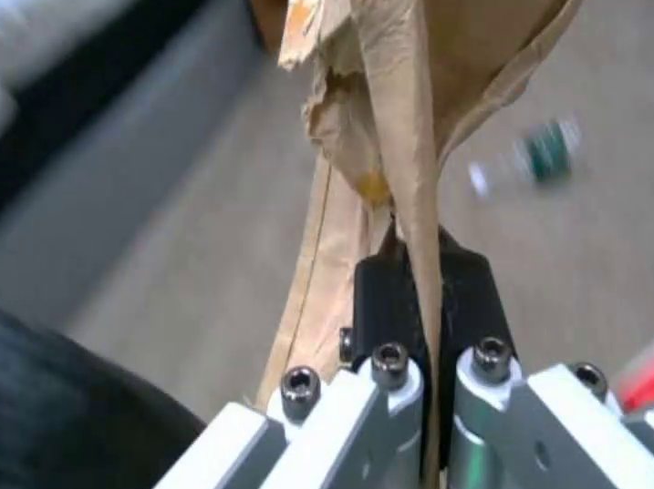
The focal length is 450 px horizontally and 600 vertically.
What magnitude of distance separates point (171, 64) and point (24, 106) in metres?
0.335

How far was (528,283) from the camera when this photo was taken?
23.12 inches

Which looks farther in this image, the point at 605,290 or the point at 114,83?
the point at 114,83

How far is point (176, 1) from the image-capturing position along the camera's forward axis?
1.167m

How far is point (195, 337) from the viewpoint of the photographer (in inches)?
30.17

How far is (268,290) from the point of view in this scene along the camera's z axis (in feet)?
2.523

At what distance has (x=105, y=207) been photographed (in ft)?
3.208

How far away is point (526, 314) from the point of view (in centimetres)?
56.0

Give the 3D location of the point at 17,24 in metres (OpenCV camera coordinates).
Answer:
(-0.522, -0.282, 0.813)

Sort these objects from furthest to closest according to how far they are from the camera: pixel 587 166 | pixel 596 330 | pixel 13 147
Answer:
pixel 13 147 > pixel 587 166 > pixel 596 330

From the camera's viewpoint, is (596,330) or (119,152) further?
(119,152)

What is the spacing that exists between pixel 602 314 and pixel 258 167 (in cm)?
74.3

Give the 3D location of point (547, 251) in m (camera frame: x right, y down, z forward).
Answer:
(0.316, 0.008, 0.606)

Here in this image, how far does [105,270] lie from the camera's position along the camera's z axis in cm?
98.8

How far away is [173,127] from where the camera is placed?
110.4cm

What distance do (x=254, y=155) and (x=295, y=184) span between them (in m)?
0.185

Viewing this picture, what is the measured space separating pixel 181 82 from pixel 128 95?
0.137 m

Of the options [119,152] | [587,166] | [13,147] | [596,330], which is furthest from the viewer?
[119,152]

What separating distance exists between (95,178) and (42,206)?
10.5 centimetres

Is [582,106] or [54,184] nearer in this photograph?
[582,106]

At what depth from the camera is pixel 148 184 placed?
1.052 m

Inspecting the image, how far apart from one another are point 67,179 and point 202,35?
46.1 centimetres

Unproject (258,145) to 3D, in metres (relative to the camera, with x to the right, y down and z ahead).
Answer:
(-0.160, -0.179, 1.098)
